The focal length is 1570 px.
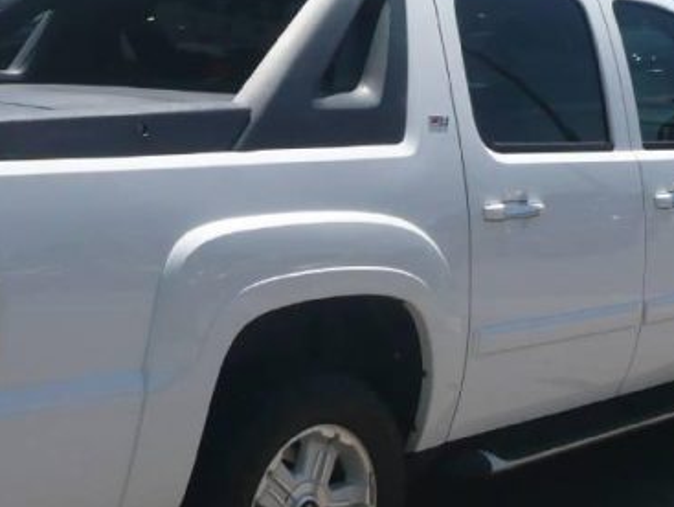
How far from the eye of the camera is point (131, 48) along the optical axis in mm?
5105

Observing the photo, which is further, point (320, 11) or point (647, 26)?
point (647, 26)

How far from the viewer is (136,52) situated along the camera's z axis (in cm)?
509

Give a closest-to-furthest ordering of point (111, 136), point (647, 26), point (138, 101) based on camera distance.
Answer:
point (111, 136), point (138, 101), point (647, 26)

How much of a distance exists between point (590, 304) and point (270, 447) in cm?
139

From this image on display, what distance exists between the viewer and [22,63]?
5.40m

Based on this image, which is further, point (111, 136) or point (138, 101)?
point (138, 101)

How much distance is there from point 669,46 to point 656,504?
5.31 ft

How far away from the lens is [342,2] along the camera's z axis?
4.37 m

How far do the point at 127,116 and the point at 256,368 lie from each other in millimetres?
841

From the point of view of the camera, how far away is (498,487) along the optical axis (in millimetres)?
5846

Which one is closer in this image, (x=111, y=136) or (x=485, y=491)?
(x=111, y=136)

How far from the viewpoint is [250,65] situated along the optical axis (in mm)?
4760

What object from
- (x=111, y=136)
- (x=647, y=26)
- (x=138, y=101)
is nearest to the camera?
(x=111, y=136)

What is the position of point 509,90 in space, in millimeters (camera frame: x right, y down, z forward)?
(527, -498, 4839)

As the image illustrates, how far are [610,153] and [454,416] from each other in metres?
1.08

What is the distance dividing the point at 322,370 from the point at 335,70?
0.82 meters

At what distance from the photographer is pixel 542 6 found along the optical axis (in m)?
5.10

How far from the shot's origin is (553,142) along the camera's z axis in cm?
492

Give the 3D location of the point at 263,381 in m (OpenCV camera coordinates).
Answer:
(-0.19, 0.33, 4.13)

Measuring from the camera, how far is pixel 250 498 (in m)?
3.93

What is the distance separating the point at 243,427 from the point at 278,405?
4.5 inches

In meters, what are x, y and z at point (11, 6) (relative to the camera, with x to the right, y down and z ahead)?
(-1.13, -0.86, 5.39)
